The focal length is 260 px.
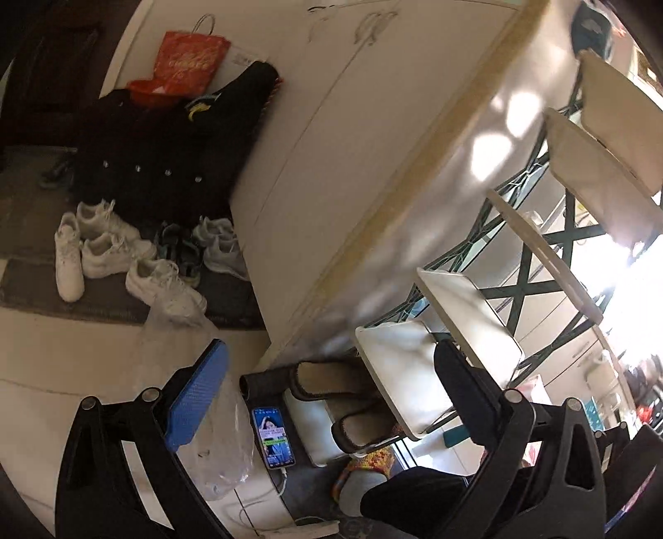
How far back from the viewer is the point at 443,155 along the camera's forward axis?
27.7 centimetres

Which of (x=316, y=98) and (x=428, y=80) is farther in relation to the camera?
(x=316, y=98)

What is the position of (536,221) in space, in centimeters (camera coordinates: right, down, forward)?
(39.2, -9.1, 36.1)

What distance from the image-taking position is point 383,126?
1.148 feet

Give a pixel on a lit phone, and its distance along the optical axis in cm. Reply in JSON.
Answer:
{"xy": [274, 435], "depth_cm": 50.7}

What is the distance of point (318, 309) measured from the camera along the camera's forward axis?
0.448 meters

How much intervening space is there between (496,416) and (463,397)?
0.021 metres

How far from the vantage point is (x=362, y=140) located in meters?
0.384

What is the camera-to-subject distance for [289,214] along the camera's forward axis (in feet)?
1.758

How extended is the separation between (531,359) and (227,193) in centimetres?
97.4

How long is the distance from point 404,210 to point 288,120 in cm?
46.5

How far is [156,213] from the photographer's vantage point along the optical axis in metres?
0.675

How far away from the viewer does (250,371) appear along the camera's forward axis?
62.3 cm

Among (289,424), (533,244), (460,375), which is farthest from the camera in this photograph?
(289,424)

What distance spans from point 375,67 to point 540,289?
54.7cm

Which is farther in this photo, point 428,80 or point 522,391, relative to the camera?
point 522,391

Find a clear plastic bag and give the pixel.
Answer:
(216,452)

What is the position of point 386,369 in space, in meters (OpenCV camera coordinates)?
(0.100, 0.177, 0.421)

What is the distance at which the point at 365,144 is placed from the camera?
1.241 feet

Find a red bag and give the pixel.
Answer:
[189, 61]
